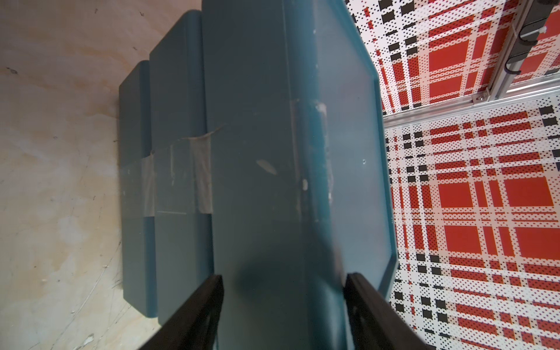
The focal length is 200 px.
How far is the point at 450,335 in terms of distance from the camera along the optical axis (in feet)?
1.690

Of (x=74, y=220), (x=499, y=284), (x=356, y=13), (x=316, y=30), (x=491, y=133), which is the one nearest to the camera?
(x=316, y=30)

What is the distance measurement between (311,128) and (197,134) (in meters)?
0.075

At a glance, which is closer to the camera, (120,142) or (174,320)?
(174,320)

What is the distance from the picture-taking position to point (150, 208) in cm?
15.8

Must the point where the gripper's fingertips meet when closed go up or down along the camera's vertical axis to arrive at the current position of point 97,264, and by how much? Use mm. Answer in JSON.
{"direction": "down", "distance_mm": 30}

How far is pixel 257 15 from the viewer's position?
9.4cm

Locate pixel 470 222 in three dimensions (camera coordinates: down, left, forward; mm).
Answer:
(128, -527, 542)

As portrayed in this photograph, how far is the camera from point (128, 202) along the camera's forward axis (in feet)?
0.610

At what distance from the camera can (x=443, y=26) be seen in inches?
15.88

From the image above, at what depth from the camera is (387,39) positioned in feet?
1.452

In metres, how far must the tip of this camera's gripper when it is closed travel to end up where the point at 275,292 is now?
0.014

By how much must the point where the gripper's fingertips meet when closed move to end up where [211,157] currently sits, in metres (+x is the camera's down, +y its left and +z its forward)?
(-0.059, 0.039, 0.016)

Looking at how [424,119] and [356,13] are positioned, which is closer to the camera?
[356,13]

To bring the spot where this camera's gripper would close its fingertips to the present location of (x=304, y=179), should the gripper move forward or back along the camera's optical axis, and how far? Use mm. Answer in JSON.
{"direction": "back", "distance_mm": 18}

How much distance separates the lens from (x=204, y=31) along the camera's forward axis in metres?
0.119

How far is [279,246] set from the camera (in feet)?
0.268

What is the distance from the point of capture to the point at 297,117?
3.13 inches

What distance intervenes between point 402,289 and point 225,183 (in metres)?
0.713

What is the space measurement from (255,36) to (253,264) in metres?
0.100

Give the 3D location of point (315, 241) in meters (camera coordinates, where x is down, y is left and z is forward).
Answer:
(0.025, -0.013, 0.075)

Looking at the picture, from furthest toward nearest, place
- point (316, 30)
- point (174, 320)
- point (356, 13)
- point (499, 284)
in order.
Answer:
1. point (499, 284)
2. point (356, 13)
3. point (316, 30)
4. point (174, 320)

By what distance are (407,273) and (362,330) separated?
66.7 centimetres

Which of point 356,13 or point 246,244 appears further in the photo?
point 356,13

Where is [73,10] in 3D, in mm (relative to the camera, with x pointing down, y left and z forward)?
(-146, 199, 187)

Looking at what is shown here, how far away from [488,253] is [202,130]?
2.430ft

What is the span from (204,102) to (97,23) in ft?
0.628
